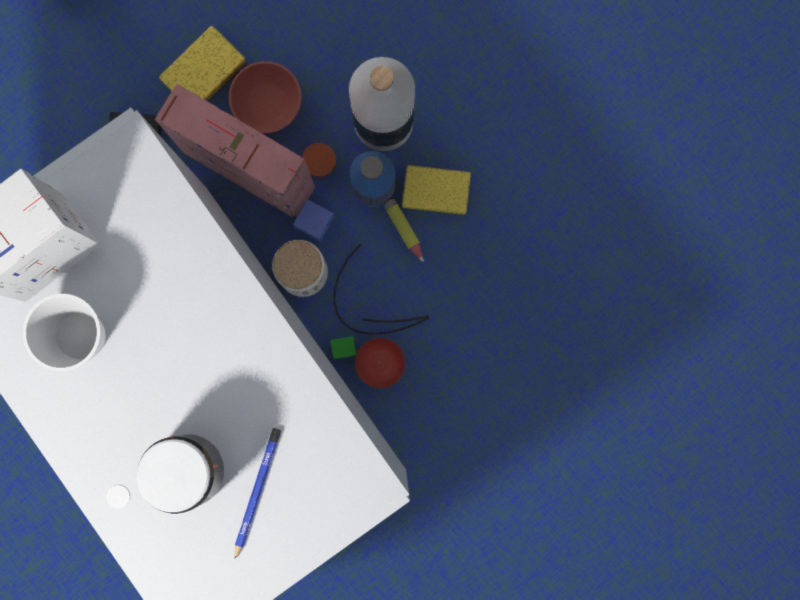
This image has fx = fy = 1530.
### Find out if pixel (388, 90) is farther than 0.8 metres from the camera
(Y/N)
Y

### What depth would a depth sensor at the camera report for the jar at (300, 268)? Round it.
2.1 metres

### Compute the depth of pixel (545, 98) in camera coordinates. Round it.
2.3 metres

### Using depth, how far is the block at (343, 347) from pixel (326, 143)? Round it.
0.3 metres

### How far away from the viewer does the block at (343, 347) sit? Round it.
2.2 metres

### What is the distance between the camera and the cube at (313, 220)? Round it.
2.2 metres

